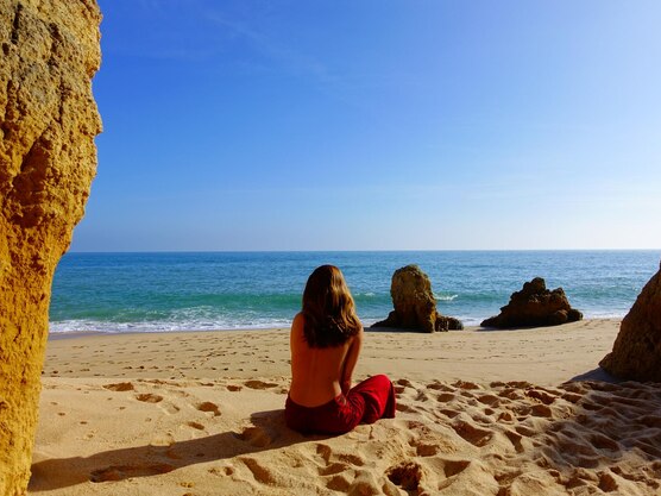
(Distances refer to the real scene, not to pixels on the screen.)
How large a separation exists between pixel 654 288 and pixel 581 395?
2.62m

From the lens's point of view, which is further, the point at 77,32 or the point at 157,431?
the point at 157,431

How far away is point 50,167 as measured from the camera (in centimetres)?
245

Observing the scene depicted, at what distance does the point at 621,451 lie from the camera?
12.3ft

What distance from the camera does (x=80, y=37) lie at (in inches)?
111

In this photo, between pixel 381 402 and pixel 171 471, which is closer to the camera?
pixel 171 471

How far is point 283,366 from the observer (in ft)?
26.7

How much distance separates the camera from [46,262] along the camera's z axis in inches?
97.8

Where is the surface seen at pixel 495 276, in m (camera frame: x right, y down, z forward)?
(14.29, 2.48, 42.35)

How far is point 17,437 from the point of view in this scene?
2.38 metres

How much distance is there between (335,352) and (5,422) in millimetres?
2117

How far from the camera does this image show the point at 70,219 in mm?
2614

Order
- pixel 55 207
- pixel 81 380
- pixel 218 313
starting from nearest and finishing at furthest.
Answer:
pixel 55 207 < pixel 81 380 < pixel 218 313

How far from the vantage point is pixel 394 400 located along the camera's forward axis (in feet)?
14.1

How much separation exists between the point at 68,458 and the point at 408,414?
270 cm

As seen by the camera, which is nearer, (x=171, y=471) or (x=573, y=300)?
(x=171, y=471)

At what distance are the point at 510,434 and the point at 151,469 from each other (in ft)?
9.01

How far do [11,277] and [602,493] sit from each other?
3.57 m

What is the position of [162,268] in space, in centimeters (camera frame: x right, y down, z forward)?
(-1954, 236, 5747)

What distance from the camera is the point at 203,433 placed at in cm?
371

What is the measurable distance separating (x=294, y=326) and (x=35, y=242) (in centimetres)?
198

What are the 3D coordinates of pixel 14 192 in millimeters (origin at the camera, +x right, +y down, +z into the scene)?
(-1463, -259, 2305)

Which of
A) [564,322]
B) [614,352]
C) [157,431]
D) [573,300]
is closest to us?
[157,431]
